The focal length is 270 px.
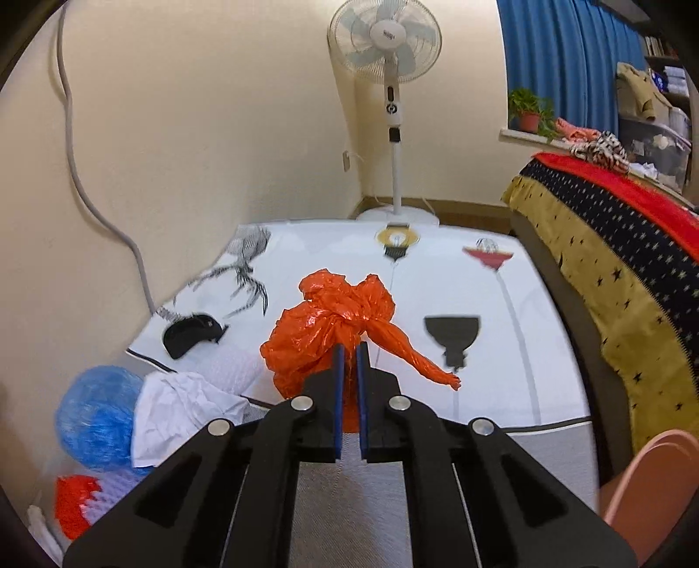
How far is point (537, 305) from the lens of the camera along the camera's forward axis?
0.243 metres

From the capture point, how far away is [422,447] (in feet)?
0.192

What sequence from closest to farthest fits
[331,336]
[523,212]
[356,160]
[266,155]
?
1. [331,336]
2. [266,155]
3. [523,212]
4. [356,160]

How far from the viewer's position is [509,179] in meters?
1.164

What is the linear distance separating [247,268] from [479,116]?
1.306 metres

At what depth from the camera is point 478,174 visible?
3.922 feet

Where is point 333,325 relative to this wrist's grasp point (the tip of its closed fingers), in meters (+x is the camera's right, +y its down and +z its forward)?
(-0.010, -0.016, 0.017)

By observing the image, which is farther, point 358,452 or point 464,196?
point 464,196

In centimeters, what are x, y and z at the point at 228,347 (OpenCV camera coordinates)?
(-12.1, 6.0, 24.4)

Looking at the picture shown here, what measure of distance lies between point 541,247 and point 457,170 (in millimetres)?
758

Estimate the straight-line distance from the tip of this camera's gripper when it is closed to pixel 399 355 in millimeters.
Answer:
30

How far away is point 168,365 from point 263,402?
12.0 cm

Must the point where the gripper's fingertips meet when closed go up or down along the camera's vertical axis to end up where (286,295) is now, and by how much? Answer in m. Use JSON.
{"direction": "up", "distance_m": 0.027}

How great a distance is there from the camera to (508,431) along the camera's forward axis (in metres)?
0.147

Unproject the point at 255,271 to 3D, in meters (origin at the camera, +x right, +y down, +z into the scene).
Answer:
(-0.129, -0.022, 0.355)

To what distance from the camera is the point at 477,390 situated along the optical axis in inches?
7.13

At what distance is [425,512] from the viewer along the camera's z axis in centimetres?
3.9

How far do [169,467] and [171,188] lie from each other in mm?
366

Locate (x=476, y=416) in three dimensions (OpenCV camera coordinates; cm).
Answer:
(9.3, 9.4, 16.3)

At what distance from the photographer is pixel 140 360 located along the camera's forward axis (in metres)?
0.224

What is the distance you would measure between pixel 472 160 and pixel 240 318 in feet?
4.415

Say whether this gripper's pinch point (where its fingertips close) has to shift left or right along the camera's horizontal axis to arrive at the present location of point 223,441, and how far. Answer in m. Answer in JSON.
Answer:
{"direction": "left", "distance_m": 0.035}

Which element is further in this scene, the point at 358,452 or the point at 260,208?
the point at 260,208

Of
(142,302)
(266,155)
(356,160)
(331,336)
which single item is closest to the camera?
(331,336)

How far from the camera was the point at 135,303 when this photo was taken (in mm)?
256

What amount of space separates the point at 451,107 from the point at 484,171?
377 millimetres
